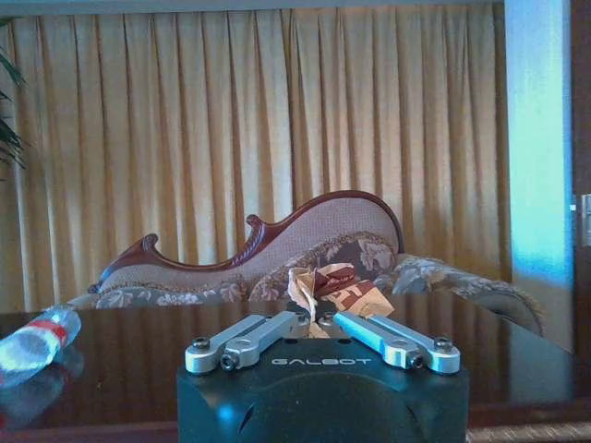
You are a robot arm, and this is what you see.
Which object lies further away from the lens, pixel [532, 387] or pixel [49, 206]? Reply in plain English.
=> My answer is pixel [49, 206].
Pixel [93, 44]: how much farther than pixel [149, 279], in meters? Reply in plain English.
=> I'd say 0.56m.
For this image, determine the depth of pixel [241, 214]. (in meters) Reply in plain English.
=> I'd estimate 2.51m.
